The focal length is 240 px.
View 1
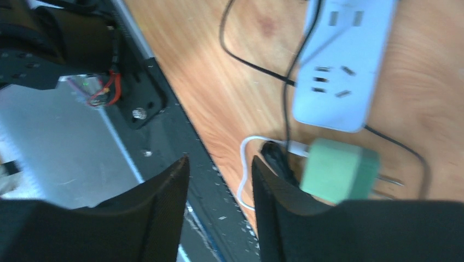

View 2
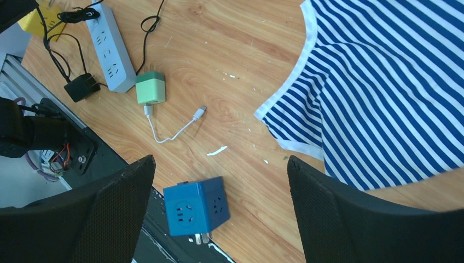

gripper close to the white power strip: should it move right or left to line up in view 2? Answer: left
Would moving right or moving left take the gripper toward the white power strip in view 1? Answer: right
